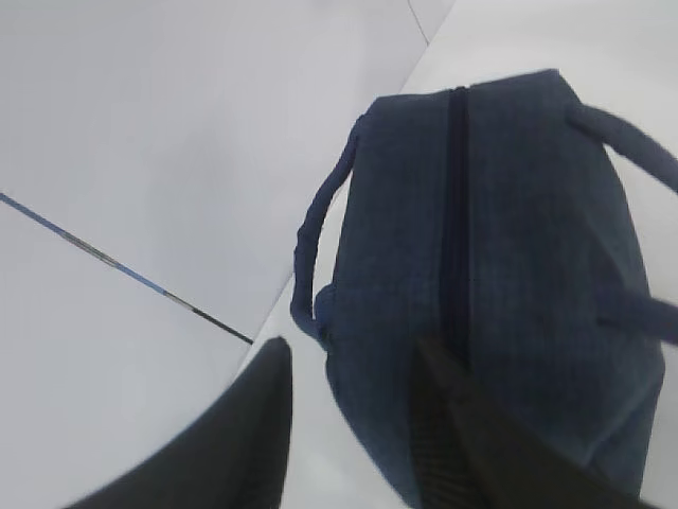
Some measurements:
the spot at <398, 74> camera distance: 55.9 centimeters
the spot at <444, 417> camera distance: 8.4 centimeters
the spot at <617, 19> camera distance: 43.7 centimeters
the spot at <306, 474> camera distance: 36.8 centimeters
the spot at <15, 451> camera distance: 35.4 centimeters
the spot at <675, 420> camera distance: 27.0 centimeters
